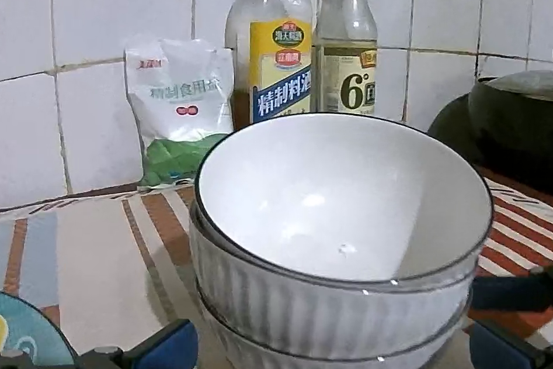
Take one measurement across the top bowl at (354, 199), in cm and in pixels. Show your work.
Real span ≈ 11.7 cm
Opposite edges: (196, 179), (492, 216)
Span in the image = √((492 - 196)² + (216 - 179)²) = 298 px
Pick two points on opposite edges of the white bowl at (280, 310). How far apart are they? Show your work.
Real span ≈ 9.1 cm
Opposite edges: (194, 266), (446, 324)
Span in the image = √((446 - 194)² + (324 - 266)²) = 259 px
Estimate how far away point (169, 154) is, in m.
0.402
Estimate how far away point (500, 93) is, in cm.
49.2
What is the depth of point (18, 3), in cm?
30.0
